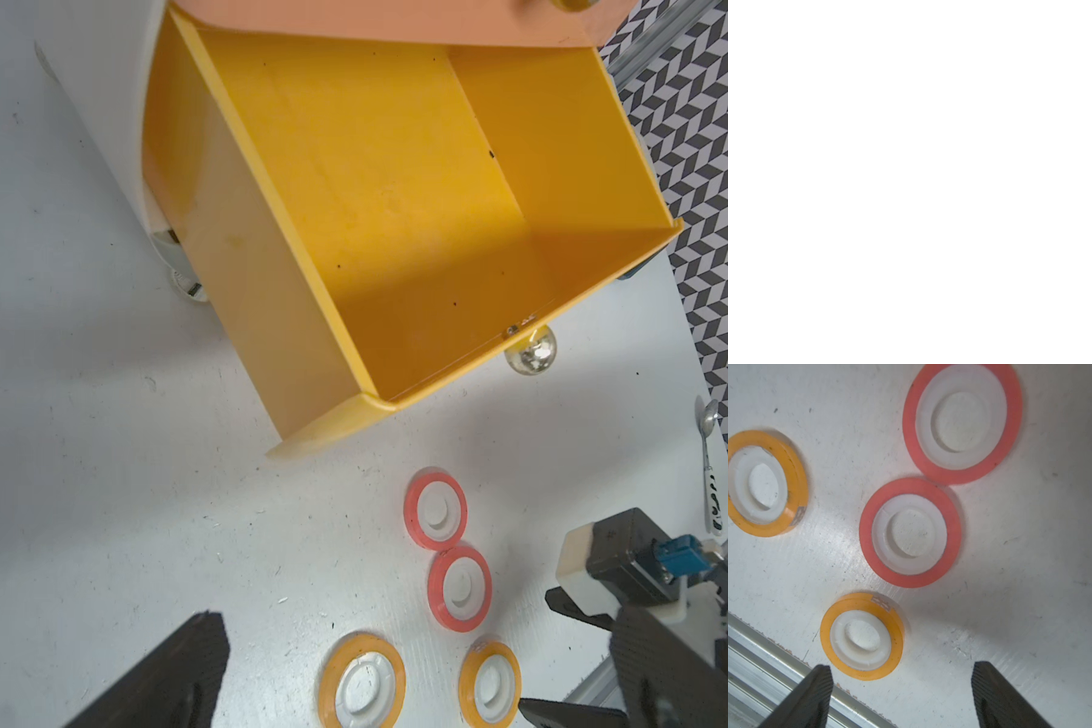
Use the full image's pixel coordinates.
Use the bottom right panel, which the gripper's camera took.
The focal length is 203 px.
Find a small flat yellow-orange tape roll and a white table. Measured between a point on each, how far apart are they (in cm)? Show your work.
Small flat yellow-orange tape roll: pixel (861, 637), depth ≈ 13.2 cm
White table: pixel (1055, 553), depth ≈ 10.3 cm
Gap across the image ≈ 11.3 cm
Depth gap = 13.2 - 10.3 = 2.9 cm
Total distance = sqrt(gap across the image^2 + depth gap^2) = sqrt(11.3^2 + 2.9^2) = 11.7 cm
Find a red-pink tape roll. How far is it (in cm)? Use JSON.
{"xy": [910, 532], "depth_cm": 11.1}
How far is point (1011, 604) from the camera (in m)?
0.112
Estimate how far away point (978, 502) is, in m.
0.103
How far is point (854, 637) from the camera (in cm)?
13.3
